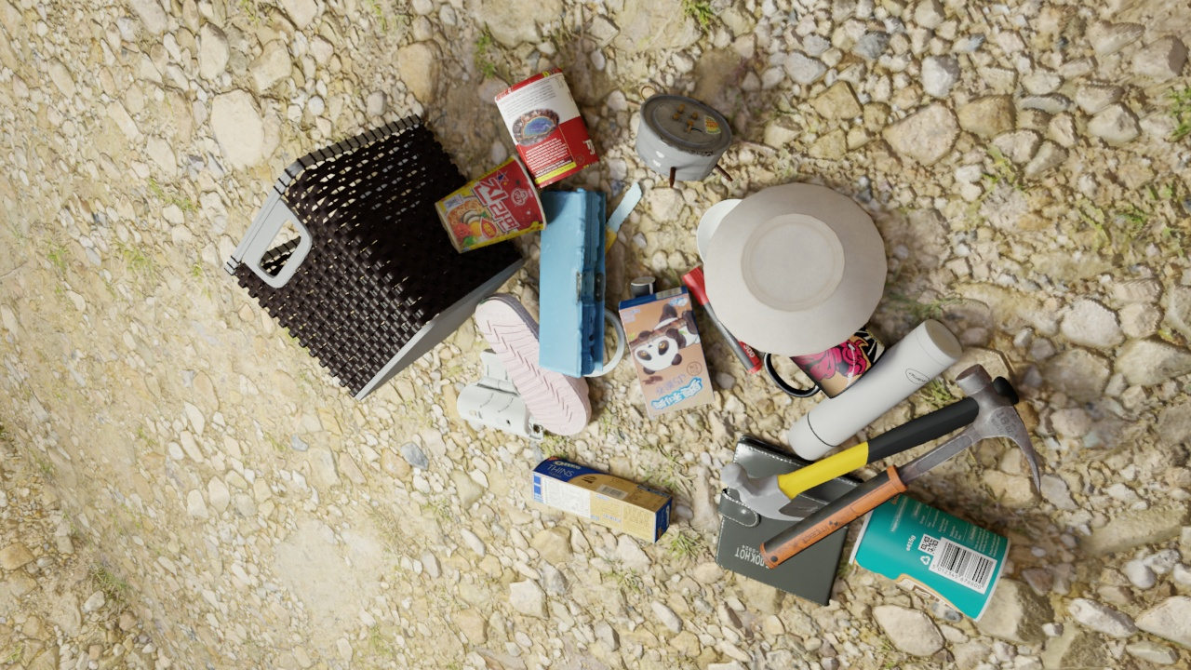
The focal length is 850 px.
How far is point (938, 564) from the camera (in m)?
0.917
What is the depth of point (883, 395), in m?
0.929
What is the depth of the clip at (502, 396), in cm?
124.4
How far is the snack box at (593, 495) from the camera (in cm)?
123.3
